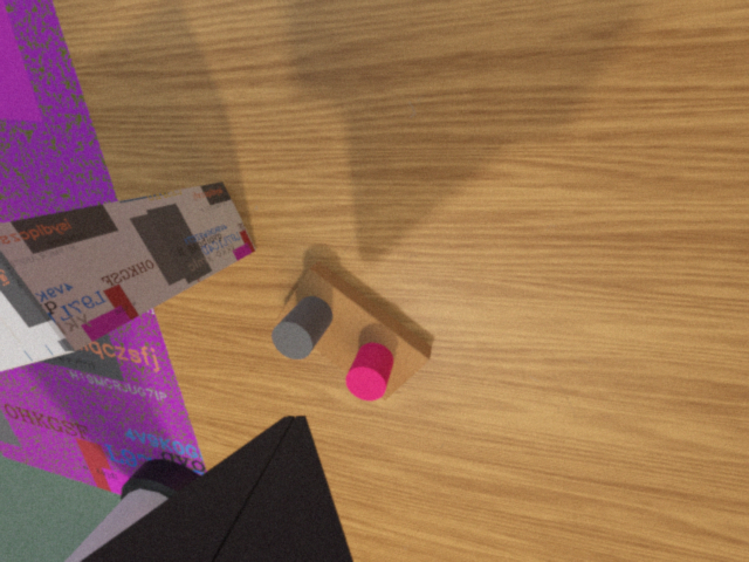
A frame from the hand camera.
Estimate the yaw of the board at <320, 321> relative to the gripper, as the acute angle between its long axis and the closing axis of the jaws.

37 degrees.

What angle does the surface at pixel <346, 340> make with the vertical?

90 degrees.

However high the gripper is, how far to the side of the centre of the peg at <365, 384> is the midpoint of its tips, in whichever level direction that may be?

1.6 cm.

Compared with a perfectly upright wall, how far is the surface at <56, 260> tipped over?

0 degrees.

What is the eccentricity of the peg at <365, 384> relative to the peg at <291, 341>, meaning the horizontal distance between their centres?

3.9 cm.

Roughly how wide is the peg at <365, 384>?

2.0 cm.

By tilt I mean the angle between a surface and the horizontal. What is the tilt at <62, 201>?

0 degrees.

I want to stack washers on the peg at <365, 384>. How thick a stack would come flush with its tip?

2.0 cm.

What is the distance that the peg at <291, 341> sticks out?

2.6 cm.

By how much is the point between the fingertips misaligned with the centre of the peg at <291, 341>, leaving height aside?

2.3 cm.

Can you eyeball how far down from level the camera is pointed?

63 degrees.

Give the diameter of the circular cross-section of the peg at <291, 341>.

2.0 cm.

